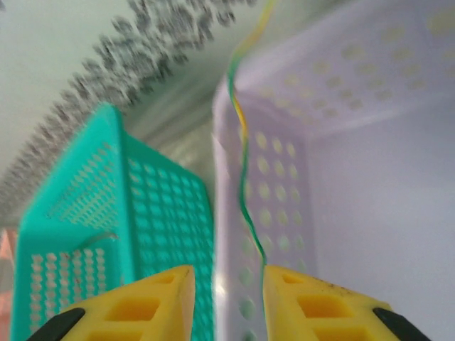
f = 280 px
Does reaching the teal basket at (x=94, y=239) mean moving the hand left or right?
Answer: left
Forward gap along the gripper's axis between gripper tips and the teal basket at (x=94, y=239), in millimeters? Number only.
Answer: 220
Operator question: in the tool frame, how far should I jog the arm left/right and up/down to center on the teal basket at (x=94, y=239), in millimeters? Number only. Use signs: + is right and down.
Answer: -173, 162
